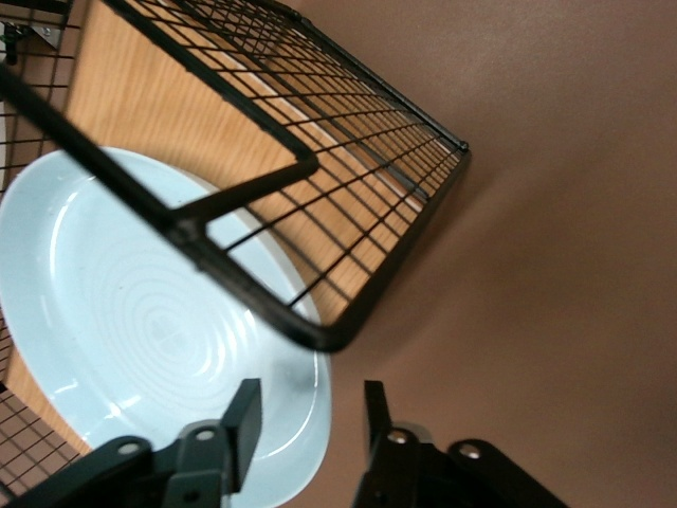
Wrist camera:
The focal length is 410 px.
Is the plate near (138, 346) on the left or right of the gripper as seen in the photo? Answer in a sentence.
In the photo, the plate near (138, 346) is found to the left of the gripper.
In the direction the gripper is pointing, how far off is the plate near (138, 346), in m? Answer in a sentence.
Projected onto the approach axis, the distance from the fingertips to the plate near (138, 346) comes to 0.05m.
